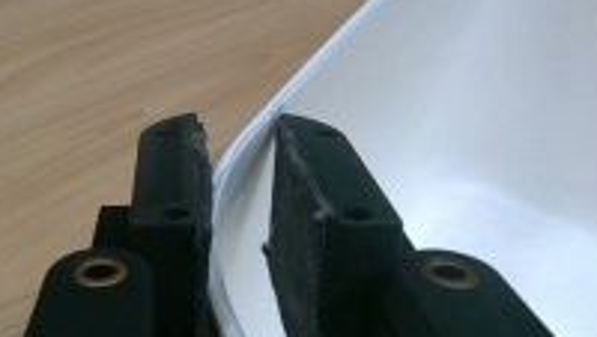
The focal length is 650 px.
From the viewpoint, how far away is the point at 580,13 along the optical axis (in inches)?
10.59

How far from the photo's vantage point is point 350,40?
0.561 feet

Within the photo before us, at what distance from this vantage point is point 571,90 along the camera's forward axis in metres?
0.284

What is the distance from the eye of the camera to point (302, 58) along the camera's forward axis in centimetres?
39.3

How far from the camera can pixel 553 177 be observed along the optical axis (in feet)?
0.981

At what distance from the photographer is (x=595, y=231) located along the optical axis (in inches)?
11.87

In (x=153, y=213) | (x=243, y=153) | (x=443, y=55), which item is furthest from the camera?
(x=443, y=55)

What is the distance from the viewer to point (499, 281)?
75mm

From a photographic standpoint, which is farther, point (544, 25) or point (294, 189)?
point (544, 25)

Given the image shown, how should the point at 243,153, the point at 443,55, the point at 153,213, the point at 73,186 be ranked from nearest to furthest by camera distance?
the point at 153,213
the point at 243,153
the point at 443,55
the point at 73,186

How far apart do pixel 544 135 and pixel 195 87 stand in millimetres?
169

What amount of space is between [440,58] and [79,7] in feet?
0.779

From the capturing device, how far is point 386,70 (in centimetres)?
20.7

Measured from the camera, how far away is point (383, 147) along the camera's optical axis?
0.241m

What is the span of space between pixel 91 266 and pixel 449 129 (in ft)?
0.767

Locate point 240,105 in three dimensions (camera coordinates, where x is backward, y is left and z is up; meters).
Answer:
(-0.346, 0.032, 0.033)

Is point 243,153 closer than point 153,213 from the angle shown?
No

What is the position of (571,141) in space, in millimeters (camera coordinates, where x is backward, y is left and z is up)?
(-292, -110, 11)

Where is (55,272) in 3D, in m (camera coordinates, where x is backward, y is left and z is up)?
(-0.068, 0.027, -0.012)

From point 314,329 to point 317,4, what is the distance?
1.275ft

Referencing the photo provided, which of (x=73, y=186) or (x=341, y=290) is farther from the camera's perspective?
(x=73, y=186)

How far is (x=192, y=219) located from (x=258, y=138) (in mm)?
49

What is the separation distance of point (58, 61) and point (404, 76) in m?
0.204
